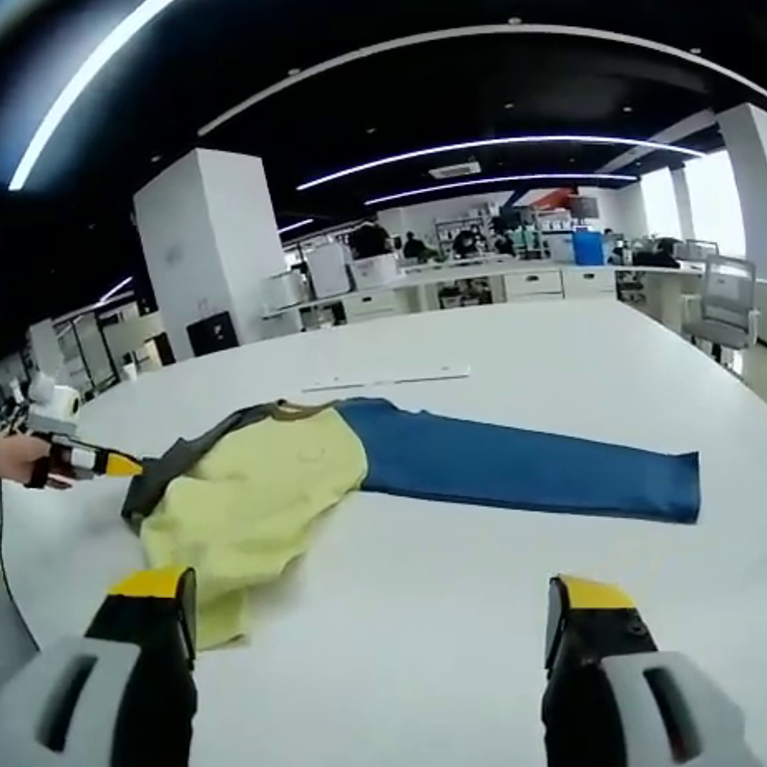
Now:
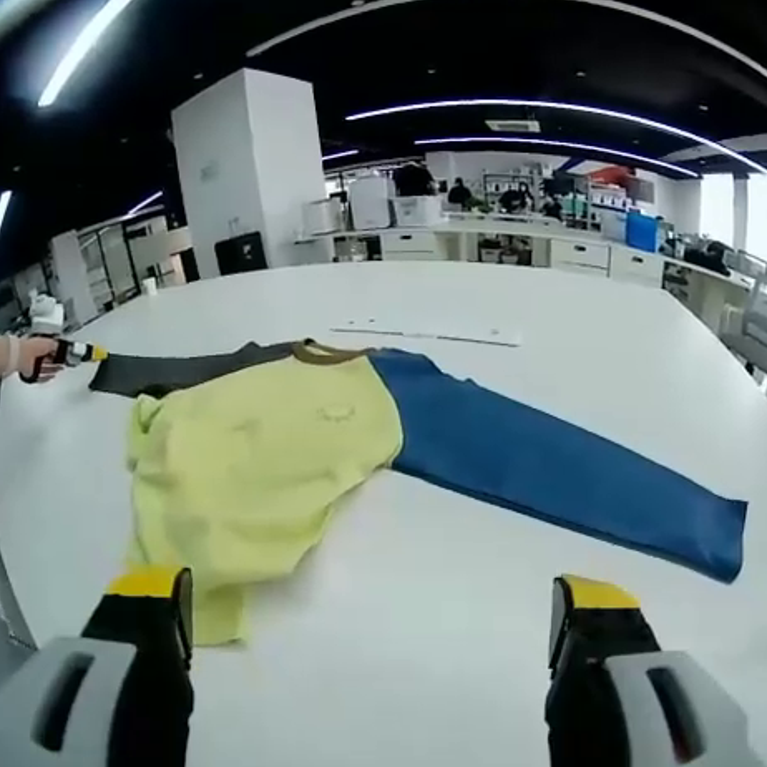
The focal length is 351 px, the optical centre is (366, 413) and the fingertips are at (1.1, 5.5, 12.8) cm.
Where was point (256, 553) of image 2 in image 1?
[249, 561]
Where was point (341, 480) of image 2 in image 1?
[317, 502]
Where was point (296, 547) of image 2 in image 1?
[284, 554]
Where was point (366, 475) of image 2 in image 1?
[339, 497]
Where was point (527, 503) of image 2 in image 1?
[484, 496]
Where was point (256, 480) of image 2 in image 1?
[245, 512]
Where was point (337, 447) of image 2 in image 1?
[312, 479]
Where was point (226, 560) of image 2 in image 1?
[224, 567]
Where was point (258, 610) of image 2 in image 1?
[255, 612]
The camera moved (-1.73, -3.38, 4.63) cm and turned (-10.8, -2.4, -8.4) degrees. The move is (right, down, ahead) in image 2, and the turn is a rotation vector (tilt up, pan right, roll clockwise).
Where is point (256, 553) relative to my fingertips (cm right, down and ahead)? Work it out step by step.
Match in image 1: (249, 561)
Lens distortion: noticeable, but triangulation still works here
Without the rotation = (249, 561) rotated by (10.8, 2.4, 8.4) degrees = (257, 471)
Parallax in y = 471 - 553 = -82 px
Pixels from centre = 471 - 413 = 58 px
Depth = (focal length · move down - pixels from centre · move ahead) / parallax = (351 · (-3.38) - 58 · 4.63) / (-82) = (-1186.38 - 268.54) / (-82) = -1454.92 / (-82) = 17.7 cm
Right of the camera ≈ -6.1 cm
Down from the camera ≈ 7.8 cm
Offset = (right, down, depth) - fingertips = (-6.1, 7.8, 17.7) - (1.1, 5.5, 12.8) = (-7.2, 2.3, 4.9) cm
Would the fingertips close on that exact spot? no
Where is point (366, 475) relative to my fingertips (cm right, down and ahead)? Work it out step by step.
Match in image 1: (339, 497)
Lens distortion: small
Without the rotation = (339, 497) rotated by (10.8, 2.4, 8.4) degrees = (347, 426)
Parallax in y = 426 - 475 = -49 px
Pixels from centre = 426 - 413 = 13 px
Depth = (focal length · move down - pixels from centre · move ahead) / parallax = (351 · (-3.38) - 13 · 4.63) / (-49) = (-1186.38 - 60.19) / (-49) = -1246.57 / (-49) = 25.4 cm
Right of the camera = (x - centre x) · depth / focal length = (366 - 366) · 25.4 / 351 = 0.0 cm
Down from the camera = (y - centre y) · depth / focal length = (475 - 413) · 25.4 / 351 = 4.5 cm
Offset = (right, down, depth) - fingertips = (0.0, 4.5, 25.4) - (1.1, 5.5, 12.8) = (-1.1, -1.0, 12.6) cm
Would the fingertips close on that exact spot? no
